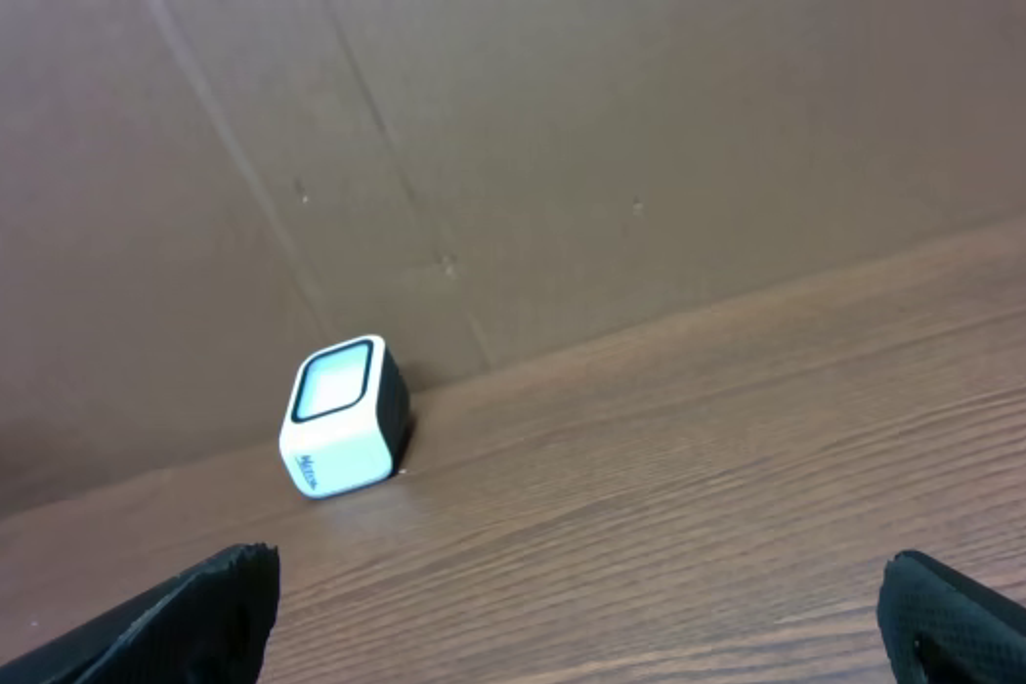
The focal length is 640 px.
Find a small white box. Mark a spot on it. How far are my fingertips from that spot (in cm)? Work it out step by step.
Where the fingertips would meet: at (579, 582), depth ≈ 9.5 cm
Small white box: at (344, 423), depth ≈ 51.0 cm
Ahead = object depth - fingertip depth = 51.0 - 9.5 = 41.5 cm
Right of the fingertips ≈ -19.0 cm
Down from the fingertips ≈ 2.5 cm
Total distance = sqrt(ahead^2 + right^2 + down^2) = sqrt(41.5^2 + (-19.0)^2 + 2.5^2) = 45.7 cm
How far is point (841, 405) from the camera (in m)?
0.414
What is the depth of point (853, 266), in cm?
58.9
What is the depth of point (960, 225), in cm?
58.4
